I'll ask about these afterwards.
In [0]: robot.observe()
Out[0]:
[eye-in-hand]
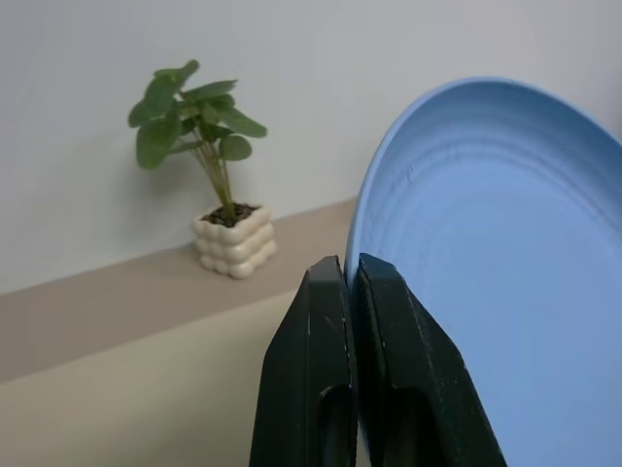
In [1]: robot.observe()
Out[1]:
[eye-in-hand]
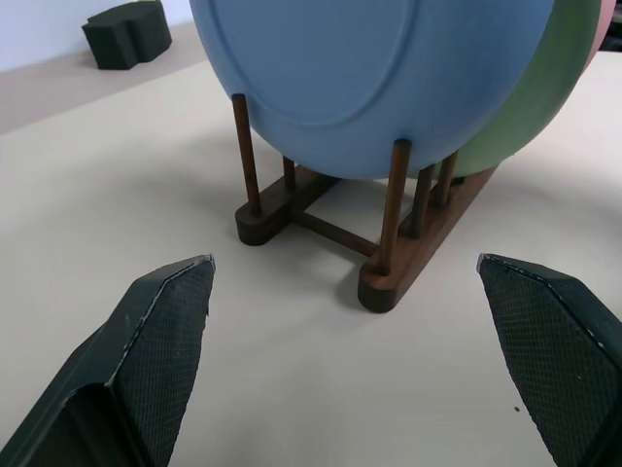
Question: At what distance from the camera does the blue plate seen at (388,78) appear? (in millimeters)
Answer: 145

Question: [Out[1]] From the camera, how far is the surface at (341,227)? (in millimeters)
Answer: 266

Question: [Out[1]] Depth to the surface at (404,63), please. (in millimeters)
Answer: 139

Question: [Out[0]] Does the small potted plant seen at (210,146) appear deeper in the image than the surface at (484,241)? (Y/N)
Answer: Y.

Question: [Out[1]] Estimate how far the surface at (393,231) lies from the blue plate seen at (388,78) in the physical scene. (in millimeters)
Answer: 72

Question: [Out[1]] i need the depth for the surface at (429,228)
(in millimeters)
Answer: 235

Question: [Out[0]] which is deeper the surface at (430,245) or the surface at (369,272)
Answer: surface at (430,245)

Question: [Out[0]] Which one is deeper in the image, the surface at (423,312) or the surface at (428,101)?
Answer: surface at (428,101)

